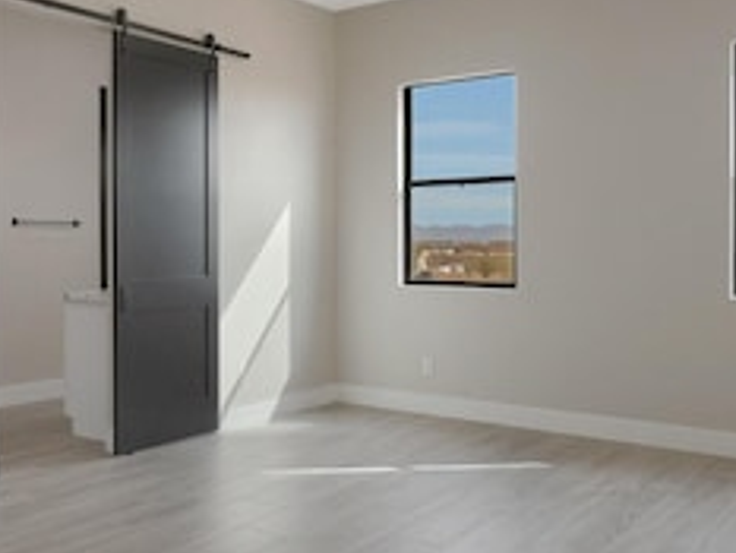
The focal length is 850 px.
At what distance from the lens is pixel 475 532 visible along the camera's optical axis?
3.84 m

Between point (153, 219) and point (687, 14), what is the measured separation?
11.1ft

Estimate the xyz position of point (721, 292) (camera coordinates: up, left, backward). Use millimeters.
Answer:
(-75, -1950, -5478)

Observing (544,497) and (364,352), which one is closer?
(544,497)

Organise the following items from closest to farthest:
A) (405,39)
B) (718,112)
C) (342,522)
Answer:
(342,522), (718,112), (405,39)

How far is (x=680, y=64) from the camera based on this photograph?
18.1 feet

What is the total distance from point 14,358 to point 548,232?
13.5 feet

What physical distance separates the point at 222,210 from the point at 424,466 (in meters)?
2.06

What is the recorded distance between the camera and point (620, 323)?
5771 mm

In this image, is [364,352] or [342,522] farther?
[364,352]

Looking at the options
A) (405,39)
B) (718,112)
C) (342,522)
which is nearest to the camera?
(342,522)

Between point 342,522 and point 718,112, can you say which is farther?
point 718,112

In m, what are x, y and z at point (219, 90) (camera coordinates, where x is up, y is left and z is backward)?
(1.24, 1.00, -5.53)

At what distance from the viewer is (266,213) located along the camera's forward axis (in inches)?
237

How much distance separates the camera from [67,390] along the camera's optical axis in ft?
17.3

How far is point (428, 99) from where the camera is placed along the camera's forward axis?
649 cm

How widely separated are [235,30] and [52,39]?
1.95 meters

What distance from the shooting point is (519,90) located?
6.00 metres

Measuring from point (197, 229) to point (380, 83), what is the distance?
6.55 feet

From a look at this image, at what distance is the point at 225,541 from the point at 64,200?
4.30 meters

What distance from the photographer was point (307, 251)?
645 cm

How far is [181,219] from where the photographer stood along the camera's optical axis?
5232 mm

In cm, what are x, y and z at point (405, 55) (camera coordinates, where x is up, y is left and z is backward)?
(163, -23, -641)
